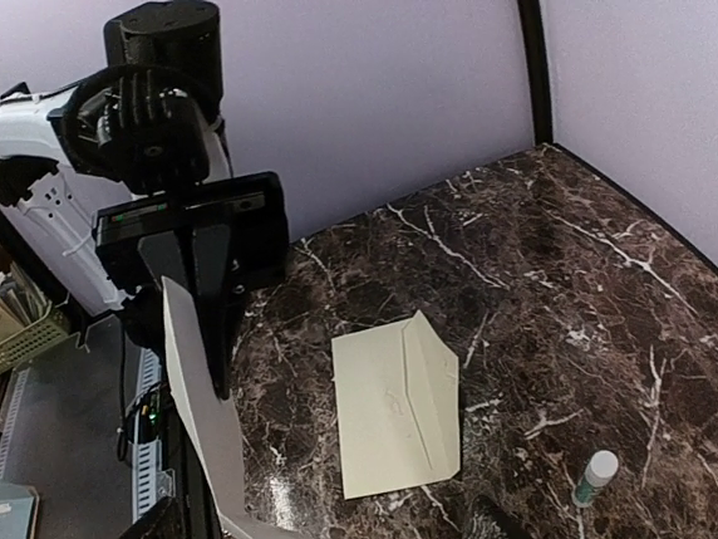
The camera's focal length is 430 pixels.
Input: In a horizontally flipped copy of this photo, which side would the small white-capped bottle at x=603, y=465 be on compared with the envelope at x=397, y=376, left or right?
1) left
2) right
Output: 1)
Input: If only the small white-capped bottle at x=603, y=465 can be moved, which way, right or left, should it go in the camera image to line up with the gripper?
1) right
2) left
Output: 2)
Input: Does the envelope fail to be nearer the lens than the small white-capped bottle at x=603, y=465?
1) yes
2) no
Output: 1)
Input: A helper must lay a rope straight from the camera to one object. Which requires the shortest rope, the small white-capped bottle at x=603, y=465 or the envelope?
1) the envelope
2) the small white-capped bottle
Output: 2)
